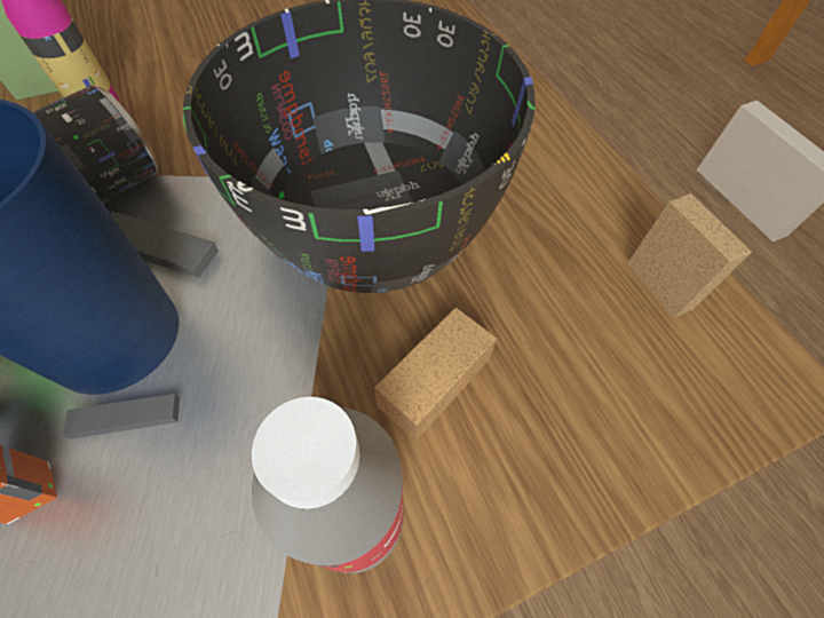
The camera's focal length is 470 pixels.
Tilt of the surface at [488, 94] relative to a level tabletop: 81°
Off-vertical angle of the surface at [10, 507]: 0°
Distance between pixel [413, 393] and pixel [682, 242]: 20.1 centimeters
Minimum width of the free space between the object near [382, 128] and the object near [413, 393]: 3.2 centimeters
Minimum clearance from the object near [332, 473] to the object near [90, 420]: 9.8 centimeters
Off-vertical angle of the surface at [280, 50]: 6°
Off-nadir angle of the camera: 31°
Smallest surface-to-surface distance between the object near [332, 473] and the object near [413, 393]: 2.7 centimeters
